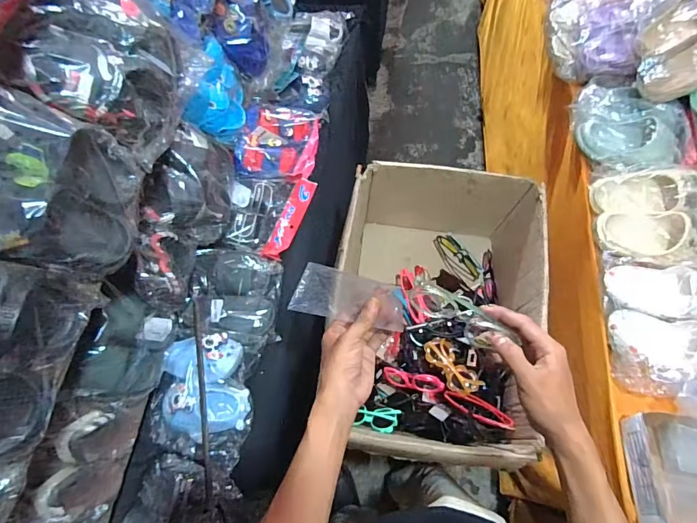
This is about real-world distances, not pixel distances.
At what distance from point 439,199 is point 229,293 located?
496mm

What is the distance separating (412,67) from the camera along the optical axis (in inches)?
74.10

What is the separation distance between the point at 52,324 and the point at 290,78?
2.349 feet

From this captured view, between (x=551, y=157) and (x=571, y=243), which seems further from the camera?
(x=551, y=157)

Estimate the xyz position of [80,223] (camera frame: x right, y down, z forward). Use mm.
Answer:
(-286, -40, 430)

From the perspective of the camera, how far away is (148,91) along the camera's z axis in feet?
1.646

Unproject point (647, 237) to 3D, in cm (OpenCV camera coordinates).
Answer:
(57.8, -4.6, 77.9)

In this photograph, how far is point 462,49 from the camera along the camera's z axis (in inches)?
75.71

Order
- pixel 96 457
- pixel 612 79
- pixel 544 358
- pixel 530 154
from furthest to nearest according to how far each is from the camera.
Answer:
pixel 530 154 → pixel 612 79 → pixel 96 457 → pixel 544 358

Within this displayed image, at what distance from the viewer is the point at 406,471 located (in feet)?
3.506

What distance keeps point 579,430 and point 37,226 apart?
0.552 m

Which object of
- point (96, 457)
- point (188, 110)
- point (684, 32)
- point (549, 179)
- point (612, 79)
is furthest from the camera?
point (549, 179)

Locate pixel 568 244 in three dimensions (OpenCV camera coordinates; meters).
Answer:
(0.484, -0.038, 0.889)

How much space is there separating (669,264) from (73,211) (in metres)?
0.937

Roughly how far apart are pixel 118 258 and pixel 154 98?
0.208 meters

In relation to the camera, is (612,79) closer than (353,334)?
No

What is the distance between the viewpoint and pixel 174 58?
0.539m

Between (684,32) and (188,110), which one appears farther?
(684,32)

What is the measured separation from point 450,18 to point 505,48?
2.236ft

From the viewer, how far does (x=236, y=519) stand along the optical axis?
0.586 metres

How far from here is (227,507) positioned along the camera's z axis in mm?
594

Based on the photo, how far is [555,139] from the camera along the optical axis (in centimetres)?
101.0

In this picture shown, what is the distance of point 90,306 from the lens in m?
0.458
